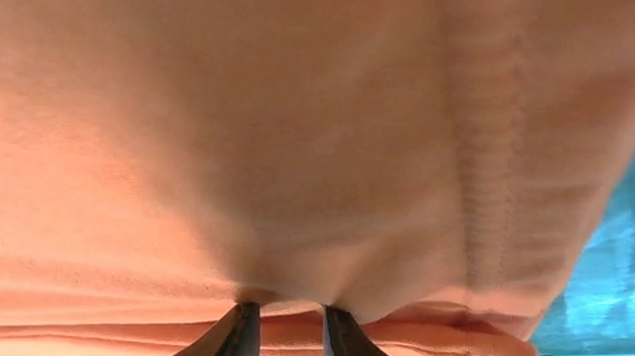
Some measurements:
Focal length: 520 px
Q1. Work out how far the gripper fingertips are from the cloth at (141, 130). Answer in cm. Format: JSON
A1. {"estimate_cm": 9}

